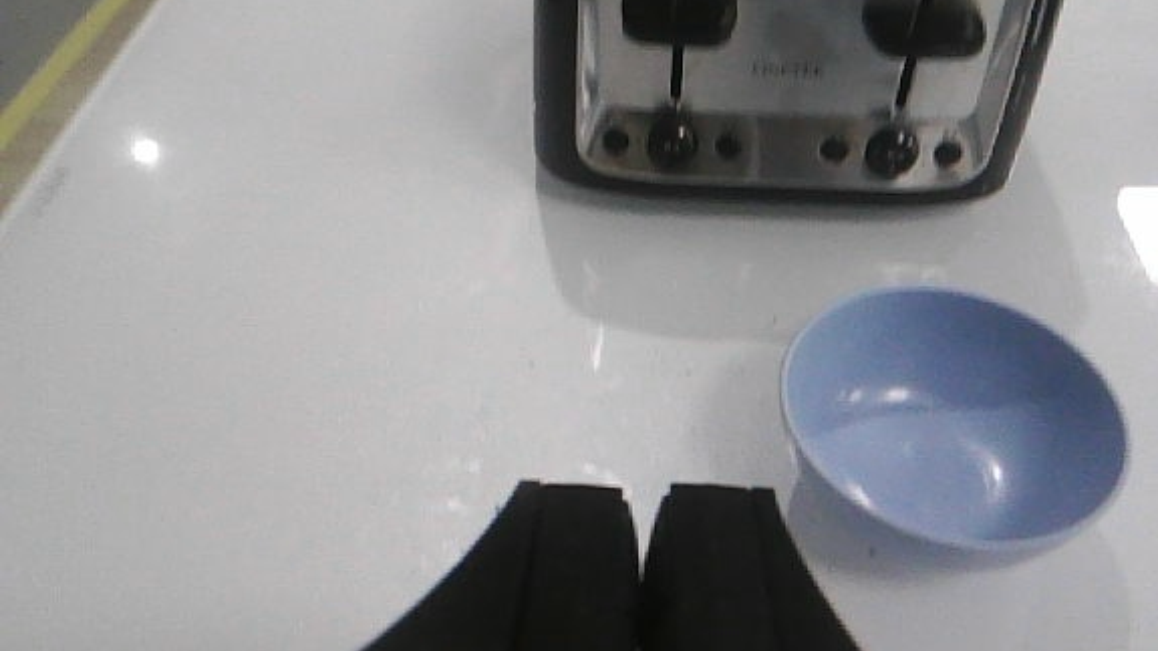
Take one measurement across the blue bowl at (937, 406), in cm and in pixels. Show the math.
Real size ≈ 13.3 cm
Opposite edges: (787, 352), (1116, 484)
Size in the image = √((1116 − 787)² + (484 − 352)²) = 354 px
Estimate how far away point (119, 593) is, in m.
0.387
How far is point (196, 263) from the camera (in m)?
0.515
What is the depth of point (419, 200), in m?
0.554
